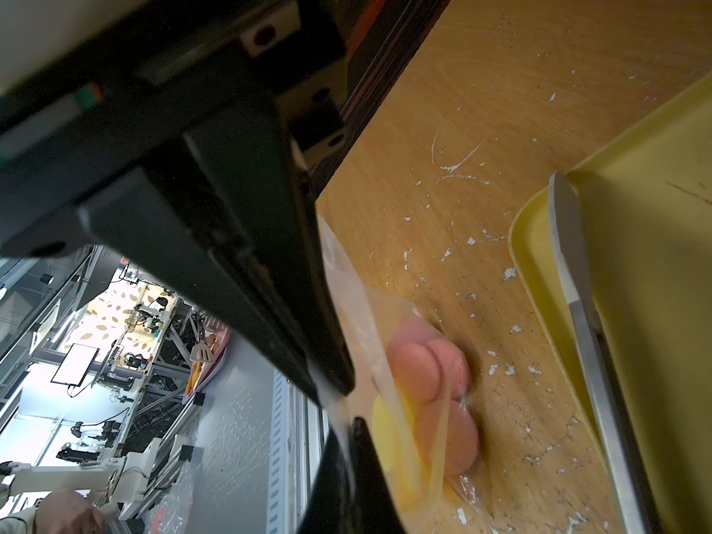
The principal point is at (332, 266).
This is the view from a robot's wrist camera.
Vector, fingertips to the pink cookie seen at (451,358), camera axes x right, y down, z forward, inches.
(3.0, 0.5, 4.6)

